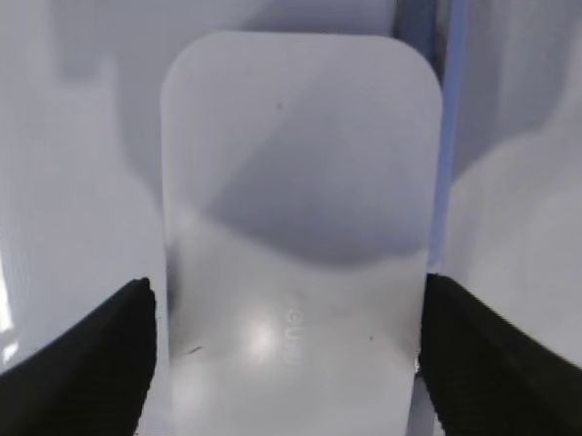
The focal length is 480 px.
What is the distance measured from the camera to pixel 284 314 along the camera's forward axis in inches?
4.53

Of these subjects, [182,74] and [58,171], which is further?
[58,171]

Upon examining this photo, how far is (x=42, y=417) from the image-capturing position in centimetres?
6.8

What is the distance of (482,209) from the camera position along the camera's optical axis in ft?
0.514

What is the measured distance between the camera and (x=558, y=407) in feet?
0.224

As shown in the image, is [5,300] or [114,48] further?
[5,300]

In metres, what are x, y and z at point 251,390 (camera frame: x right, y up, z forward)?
(-0.010, -0.043, 0.123)

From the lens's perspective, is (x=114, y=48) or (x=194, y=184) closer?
(x=194, y=184)

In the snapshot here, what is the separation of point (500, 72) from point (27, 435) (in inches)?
5.62

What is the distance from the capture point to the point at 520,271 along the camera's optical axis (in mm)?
164

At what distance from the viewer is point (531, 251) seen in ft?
0.531

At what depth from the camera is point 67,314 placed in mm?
160

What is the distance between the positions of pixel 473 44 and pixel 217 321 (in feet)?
0.345

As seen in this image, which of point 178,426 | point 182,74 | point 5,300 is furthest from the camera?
point 5,300

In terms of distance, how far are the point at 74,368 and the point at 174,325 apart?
0.037 m

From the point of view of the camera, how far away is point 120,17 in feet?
0.431

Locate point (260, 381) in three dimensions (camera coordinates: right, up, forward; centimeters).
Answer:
(-0.8, -4.1, 12.2)

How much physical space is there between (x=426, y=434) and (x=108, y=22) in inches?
6.68

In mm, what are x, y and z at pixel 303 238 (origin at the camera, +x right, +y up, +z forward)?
(3, -5, 110)

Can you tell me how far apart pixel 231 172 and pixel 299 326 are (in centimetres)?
4.0

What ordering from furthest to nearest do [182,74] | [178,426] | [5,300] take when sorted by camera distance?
1. [5,300]
2. [178,426]
3. [182,74]

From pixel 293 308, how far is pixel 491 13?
0.100m

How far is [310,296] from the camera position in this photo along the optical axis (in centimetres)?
11.4
